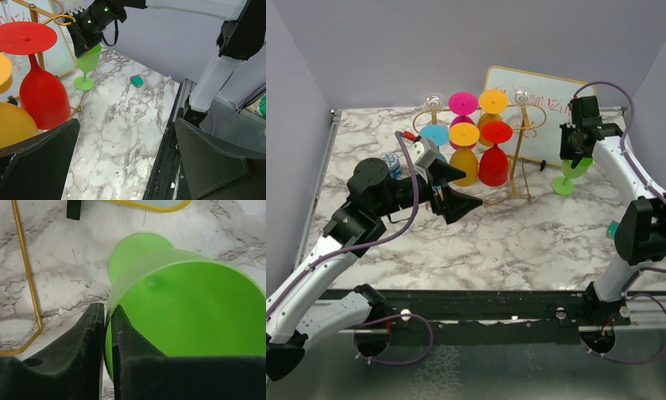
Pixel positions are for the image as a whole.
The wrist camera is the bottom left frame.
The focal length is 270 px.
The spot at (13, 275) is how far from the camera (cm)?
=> 28.8 cm
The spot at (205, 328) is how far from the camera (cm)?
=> 18.3 cm
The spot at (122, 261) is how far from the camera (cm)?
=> 27.7 cm
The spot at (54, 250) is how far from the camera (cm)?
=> 28.1 cm
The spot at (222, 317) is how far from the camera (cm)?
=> 17.5 cm
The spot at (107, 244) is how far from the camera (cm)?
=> 28.1 cm
